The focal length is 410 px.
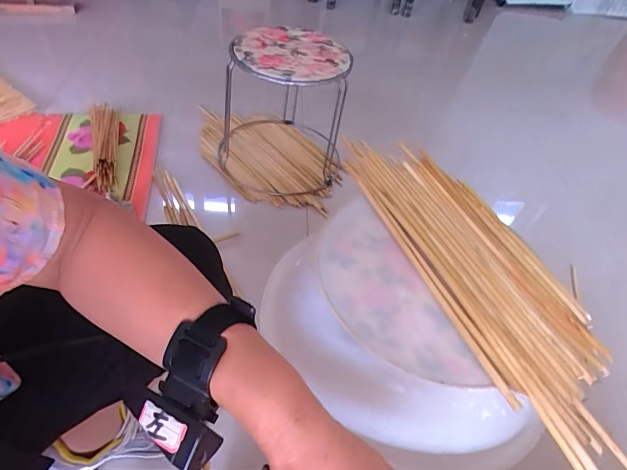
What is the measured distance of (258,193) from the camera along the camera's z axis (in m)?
1.101

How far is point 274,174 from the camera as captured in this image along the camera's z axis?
1.189m

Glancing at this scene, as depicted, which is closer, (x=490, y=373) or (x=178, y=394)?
(x=178, y=394)

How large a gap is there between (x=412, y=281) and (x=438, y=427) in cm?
18.1

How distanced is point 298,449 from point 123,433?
1.567ft

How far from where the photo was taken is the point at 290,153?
1.241 metres

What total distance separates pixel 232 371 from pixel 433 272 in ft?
1.304

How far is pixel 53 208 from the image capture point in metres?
0.260

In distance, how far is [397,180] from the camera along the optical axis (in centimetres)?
69.3

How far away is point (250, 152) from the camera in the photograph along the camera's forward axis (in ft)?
4.038

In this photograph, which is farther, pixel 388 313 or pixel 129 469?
pixel 129 469

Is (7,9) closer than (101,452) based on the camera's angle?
No

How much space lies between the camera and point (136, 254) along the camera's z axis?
0.940 feet

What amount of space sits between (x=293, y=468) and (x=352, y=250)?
1.259 feet

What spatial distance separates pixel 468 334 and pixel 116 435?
20.18 inches

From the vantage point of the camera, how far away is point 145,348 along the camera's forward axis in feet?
0.940

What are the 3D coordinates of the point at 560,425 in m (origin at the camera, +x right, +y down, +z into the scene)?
(0.261, 0.203, 0.449)

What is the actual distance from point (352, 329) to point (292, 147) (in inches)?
34.14

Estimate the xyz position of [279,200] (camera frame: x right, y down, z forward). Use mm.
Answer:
(-93, -93, 1111)

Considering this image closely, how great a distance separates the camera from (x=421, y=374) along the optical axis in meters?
0.473

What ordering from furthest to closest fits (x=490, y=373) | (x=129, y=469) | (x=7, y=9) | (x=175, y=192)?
(x=7, y=9) → (x=175, y=192) → (x=129, y=469) → (x=490, y=373)

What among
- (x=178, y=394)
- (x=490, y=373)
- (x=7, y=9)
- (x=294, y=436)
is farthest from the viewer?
(x=7, y=9)

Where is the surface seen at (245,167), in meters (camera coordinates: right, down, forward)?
(-0.196, -0.194, 1.178)
